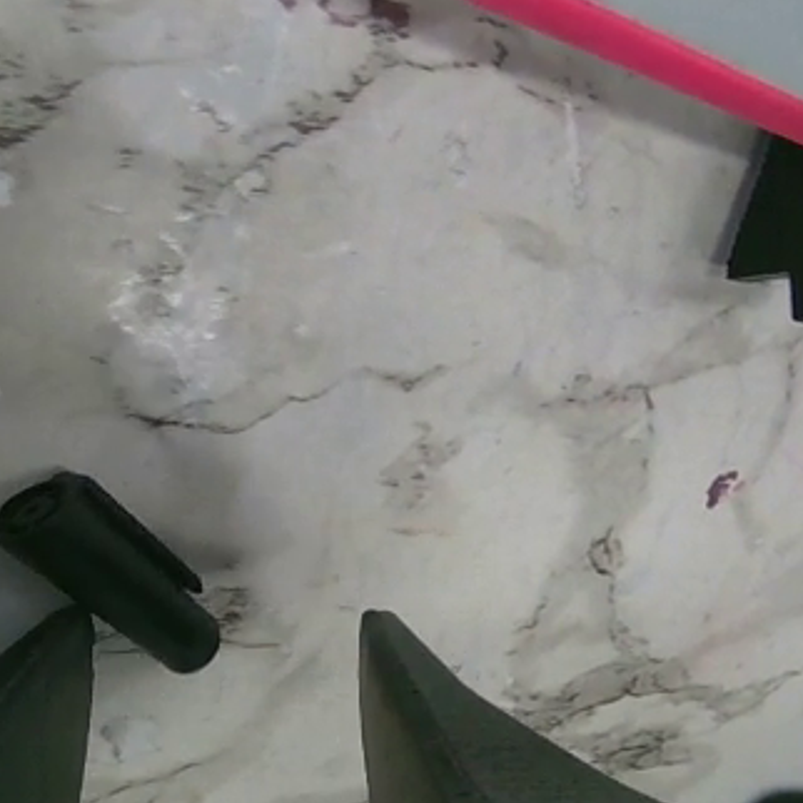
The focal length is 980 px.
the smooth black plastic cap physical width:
15 mm
